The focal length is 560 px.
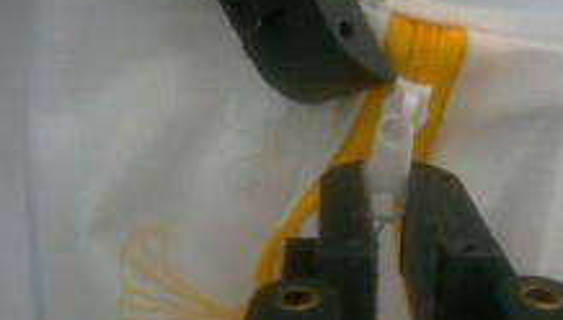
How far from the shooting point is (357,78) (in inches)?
3.76

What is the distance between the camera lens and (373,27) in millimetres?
102

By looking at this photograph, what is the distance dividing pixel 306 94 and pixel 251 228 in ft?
0.22

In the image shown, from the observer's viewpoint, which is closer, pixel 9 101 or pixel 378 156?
pixel 378 156

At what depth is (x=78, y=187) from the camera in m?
0.17

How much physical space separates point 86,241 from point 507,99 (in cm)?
11.4

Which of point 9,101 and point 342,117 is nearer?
point 342,117

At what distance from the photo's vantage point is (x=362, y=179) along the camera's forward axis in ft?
0.34

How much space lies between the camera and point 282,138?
147mm

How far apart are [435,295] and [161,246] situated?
98 millimetres

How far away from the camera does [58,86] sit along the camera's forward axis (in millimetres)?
176

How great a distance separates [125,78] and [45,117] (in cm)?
2.9

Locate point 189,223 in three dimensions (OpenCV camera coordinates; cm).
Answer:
(-2.5, 1.8, 16.0)

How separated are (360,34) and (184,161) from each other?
3.33 inches

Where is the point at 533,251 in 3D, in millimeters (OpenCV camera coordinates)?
(73, 27, 157)

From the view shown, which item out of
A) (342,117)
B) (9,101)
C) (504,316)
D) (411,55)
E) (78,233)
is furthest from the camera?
(9,101)

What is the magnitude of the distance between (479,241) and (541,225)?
9.5 cm

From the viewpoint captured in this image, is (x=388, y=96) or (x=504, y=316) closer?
(x=504, y=316)

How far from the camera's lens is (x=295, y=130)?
0.14 m

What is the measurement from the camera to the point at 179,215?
0.16m

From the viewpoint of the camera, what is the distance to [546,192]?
15.4 centimetres

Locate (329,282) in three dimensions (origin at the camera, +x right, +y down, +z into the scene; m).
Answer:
(0.007, 0.017, 0.076)

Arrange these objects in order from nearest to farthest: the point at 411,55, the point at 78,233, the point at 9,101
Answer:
the point at 411,55, the point at 78,233, the point at 9,101
